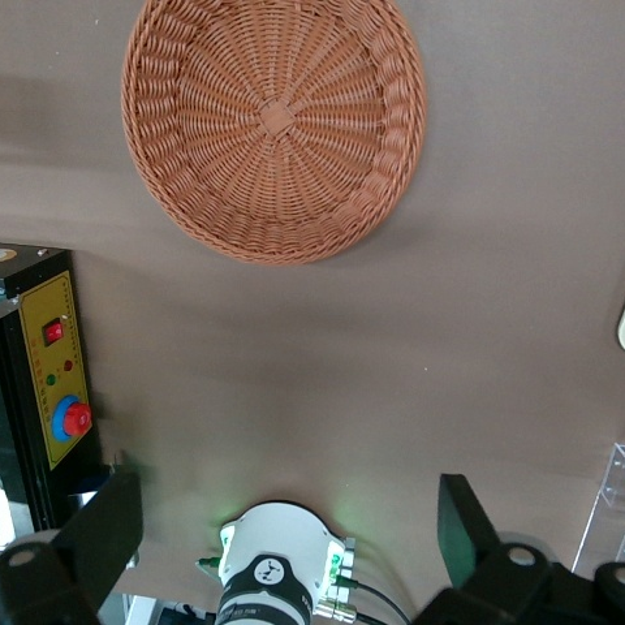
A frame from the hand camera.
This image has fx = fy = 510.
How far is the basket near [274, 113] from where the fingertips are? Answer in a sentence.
The Euclidean distance from the gripper fingertips to the basket near [274, 113] is 44.9cm.
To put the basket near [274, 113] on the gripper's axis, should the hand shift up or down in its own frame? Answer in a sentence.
For pointing at the basket near [274, 113], the required vertical shift in the gripper frame is up.
